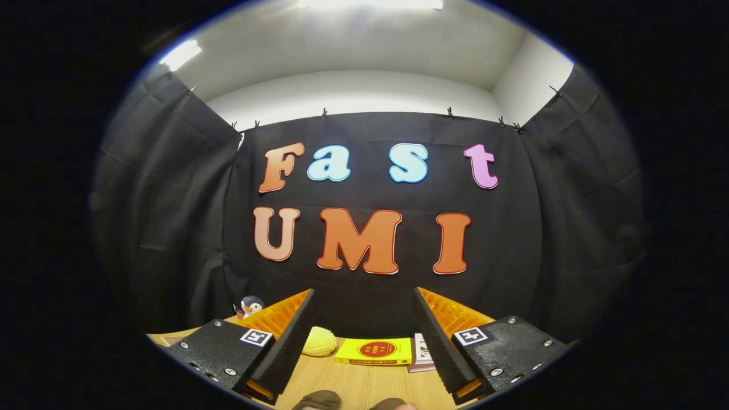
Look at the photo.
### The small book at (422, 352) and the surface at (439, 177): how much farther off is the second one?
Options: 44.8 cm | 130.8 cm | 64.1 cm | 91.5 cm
44.8 cm

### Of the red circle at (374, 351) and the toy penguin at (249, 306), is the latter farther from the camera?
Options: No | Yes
Yes

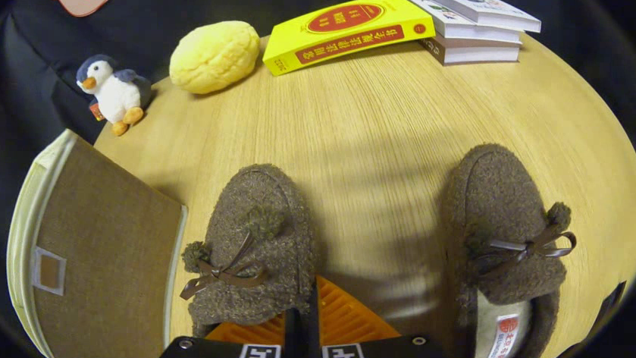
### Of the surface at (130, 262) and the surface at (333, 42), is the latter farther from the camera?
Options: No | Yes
Yes

